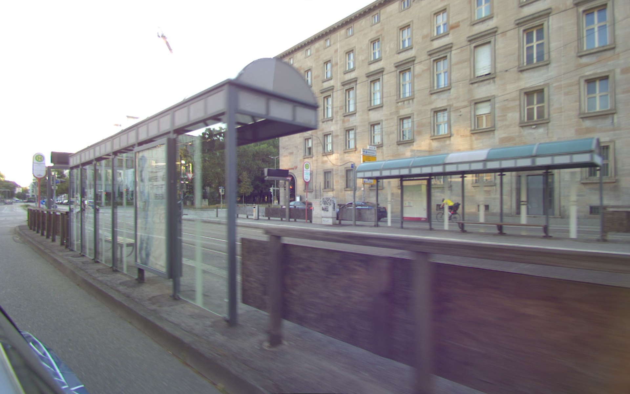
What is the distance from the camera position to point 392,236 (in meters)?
12.2

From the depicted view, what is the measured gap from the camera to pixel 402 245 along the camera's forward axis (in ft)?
35.9

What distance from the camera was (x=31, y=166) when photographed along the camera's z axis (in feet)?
49.5

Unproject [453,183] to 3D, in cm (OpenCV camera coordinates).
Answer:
(1177, -100, 2675)

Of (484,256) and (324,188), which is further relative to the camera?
(324,188)

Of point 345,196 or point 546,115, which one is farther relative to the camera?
point 345,196

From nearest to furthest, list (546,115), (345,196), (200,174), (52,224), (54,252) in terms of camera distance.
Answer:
(200,174) → (54,252) → (52,224) → (546,115) → (345,196)

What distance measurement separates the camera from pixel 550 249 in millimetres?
8661

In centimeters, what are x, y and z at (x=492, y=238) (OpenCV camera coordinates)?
(608, 138, 1092)

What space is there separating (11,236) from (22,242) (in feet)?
12.0

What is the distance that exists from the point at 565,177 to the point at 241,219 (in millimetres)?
25009

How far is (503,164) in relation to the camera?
1049cm

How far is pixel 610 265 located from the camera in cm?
719

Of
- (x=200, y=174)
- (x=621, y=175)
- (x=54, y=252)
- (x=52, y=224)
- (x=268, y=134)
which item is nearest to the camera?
(x=200, y=174)

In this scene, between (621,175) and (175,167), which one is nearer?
(175,167)

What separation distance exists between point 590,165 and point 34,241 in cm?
1844

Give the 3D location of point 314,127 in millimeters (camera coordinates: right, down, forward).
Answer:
(53, -887, 4350)

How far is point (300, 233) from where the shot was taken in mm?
14910

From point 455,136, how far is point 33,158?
89.9ft

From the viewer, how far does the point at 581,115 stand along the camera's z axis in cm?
2072

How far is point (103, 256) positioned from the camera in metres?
8.21

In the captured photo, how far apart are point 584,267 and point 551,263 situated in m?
0.60

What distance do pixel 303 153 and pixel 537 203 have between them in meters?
25.1
